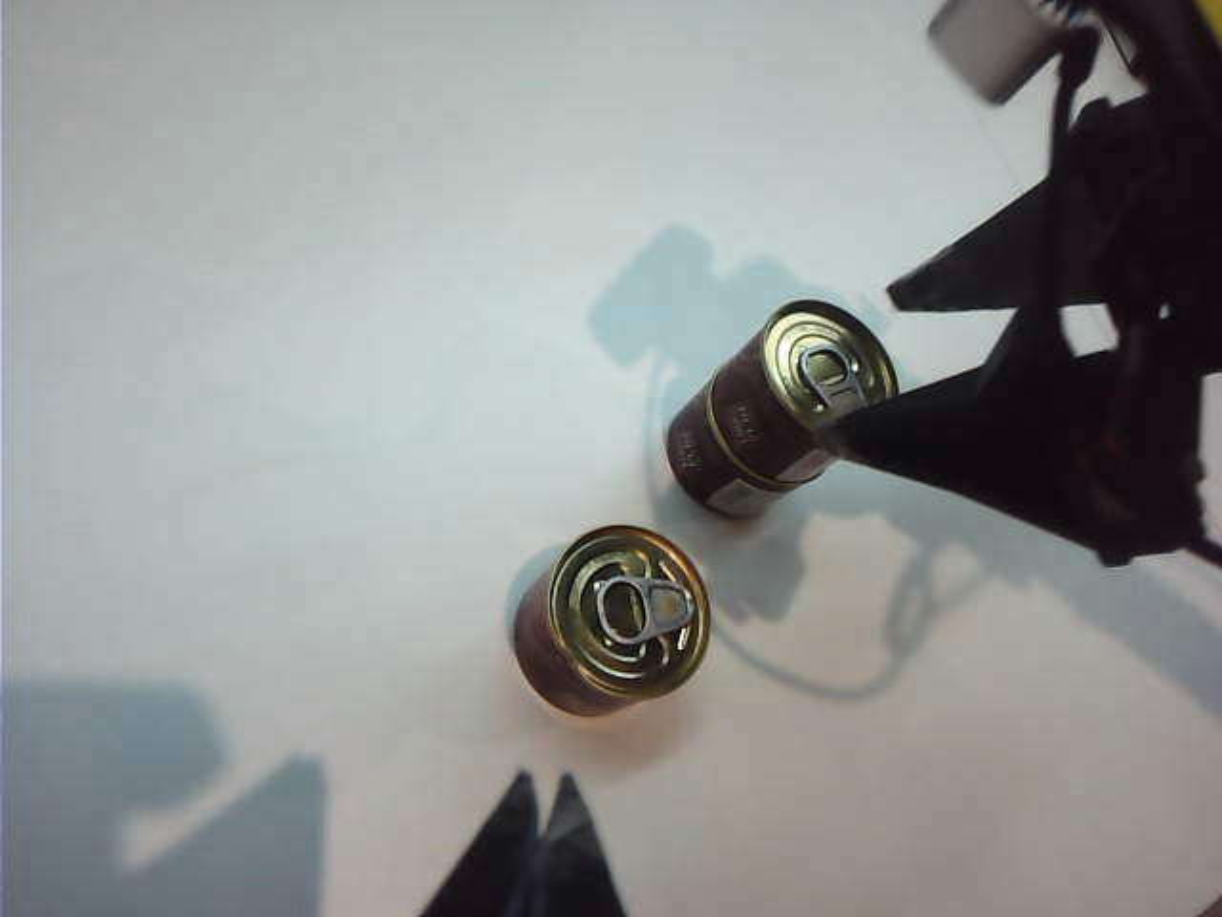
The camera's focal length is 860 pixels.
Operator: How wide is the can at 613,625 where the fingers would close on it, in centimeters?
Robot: 6.2 centimeters
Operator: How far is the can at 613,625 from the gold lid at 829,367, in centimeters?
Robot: 10.7 centimeters
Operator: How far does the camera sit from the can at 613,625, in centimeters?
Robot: 25.6 centimeters
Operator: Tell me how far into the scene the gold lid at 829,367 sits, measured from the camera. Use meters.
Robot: 0.279 meters
